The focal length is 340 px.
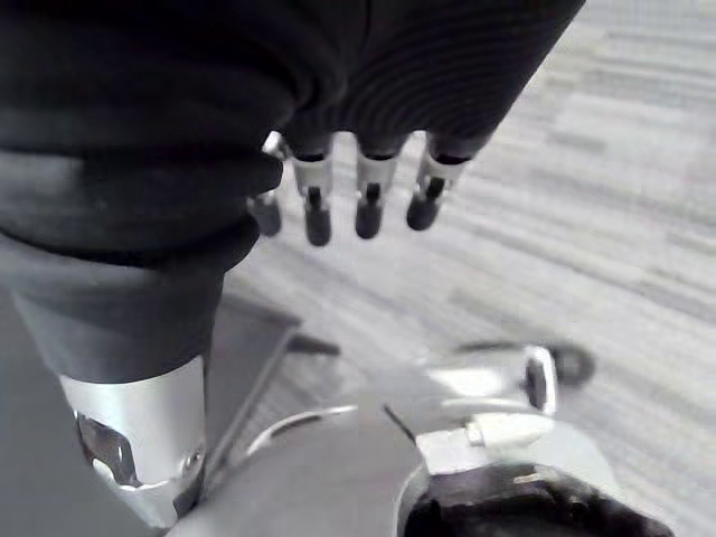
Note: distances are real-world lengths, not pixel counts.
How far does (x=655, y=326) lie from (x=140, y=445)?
633 mm

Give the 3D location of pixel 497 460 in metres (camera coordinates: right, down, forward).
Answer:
(0.062, 0.075, 0.143)

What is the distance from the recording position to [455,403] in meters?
0.16

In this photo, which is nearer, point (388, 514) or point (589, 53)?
point (388, 514)

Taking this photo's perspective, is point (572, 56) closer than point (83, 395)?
No

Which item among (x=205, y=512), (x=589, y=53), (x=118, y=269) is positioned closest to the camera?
(x=118, y=269)

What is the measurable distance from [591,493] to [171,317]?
180 millimetres

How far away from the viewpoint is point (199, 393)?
80mm

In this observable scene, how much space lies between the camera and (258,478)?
0.10m

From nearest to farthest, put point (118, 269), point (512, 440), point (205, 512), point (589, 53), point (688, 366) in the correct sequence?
point (118, 269)
point (205, 512)
point (512, 440)
point (688, 366)
point (589, 53)

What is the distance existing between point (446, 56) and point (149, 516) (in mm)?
127

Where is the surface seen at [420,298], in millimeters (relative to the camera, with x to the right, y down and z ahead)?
(134, 28, 642)

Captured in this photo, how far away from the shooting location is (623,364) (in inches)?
19.24

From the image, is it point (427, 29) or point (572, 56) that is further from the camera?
point (572, 56)

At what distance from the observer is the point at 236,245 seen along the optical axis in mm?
64

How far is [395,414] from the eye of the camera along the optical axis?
0.489 feet

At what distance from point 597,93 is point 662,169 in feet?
0.59

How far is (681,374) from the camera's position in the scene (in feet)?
1.50

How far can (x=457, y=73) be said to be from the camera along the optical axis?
2.93 inches

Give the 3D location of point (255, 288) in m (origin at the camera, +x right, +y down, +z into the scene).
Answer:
(-0.229, 0.012, 0.826)

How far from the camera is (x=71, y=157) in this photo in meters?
0.04

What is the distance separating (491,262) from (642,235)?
0.22 meters

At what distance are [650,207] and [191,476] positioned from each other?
0.69 meters
